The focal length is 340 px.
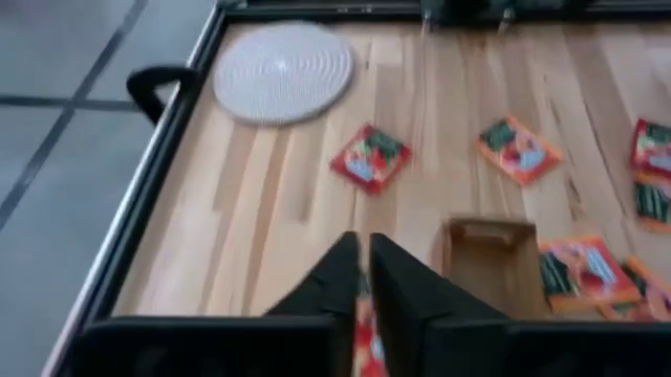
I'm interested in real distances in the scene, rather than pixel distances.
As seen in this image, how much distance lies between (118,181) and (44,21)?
5.265 feet

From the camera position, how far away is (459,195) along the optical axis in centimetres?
36.4

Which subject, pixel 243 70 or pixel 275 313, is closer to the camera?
pixel 275 313

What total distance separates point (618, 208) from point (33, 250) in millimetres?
1879

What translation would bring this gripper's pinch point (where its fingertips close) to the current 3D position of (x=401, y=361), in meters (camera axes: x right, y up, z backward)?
(0.003, -0.017, 0.038)

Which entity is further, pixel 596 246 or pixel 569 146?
pixel 569 146

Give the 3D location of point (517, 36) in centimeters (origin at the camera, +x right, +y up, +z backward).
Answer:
(25.4, 22.0, -47.6)

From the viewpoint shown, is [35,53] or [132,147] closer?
[132,147]

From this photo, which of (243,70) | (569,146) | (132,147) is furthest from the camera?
(132,147)

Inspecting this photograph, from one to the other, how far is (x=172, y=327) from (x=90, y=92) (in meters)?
2.323

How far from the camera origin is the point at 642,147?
1.208 ft

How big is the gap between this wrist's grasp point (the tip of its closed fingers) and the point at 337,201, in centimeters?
26.4

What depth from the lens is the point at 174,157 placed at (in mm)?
422

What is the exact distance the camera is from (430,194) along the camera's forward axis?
36.7cm

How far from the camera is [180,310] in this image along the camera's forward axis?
330mm

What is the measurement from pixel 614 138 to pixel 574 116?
4.8cm

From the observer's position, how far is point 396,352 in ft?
0.246

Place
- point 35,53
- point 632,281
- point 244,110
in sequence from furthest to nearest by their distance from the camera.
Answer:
1. point 35,53
2. point 244,110
3. point 632,281

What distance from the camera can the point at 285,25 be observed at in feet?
1.720

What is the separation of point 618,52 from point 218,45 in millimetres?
560

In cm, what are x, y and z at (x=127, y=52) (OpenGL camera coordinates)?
(-125.0, 82.6, -199.6)

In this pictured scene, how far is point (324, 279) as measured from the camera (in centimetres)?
7.2

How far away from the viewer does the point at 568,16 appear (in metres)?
0.472

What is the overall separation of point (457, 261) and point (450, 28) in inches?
13.96

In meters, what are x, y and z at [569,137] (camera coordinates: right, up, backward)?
(0.266, 0.062, -0.386)

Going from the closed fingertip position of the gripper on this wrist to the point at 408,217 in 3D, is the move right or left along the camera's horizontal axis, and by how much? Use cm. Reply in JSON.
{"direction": "right", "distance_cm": 6.4}

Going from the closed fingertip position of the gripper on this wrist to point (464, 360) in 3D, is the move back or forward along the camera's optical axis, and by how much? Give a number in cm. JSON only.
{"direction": "back", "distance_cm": 6.4}
